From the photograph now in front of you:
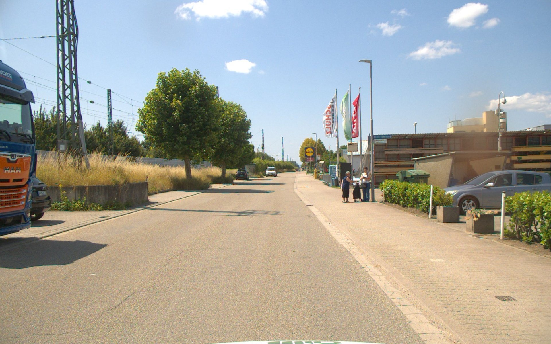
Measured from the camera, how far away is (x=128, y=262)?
7.90 m

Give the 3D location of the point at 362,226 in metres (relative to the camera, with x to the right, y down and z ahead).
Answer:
(2.26, 1.49, 12.65)

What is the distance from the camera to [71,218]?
575 inches

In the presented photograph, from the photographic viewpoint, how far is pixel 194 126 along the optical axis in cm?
3521

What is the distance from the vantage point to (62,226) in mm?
12634

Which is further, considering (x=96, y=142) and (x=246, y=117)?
(x=96, y=142)

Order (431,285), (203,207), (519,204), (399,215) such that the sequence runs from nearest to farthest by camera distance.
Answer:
(431,285) < (519,204) < (399,215) < (203,207)

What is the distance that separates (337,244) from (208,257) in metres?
3.03

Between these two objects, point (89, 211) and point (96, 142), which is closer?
point (89, 211)

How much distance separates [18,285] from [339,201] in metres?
17.9

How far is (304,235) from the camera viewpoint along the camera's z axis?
1125 cm

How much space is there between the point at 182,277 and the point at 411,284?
10.5ft

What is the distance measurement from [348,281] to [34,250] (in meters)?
6.17

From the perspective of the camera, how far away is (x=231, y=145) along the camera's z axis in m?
51.9

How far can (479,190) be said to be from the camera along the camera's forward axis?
51.3ft

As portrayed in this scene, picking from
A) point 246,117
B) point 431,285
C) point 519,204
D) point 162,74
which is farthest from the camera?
point 246,117

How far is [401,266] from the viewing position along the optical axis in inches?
287

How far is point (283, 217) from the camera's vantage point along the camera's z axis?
51.6ft

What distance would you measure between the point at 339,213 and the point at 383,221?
3137 millimetres

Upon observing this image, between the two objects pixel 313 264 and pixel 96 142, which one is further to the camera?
pixel 96 142

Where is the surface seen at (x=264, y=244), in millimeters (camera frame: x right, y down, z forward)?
(-335, 1506, 9722)

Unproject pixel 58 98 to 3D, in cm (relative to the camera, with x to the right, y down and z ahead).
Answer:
(-956, -290, 1996)

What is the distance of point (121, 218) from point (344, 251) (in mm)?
8989
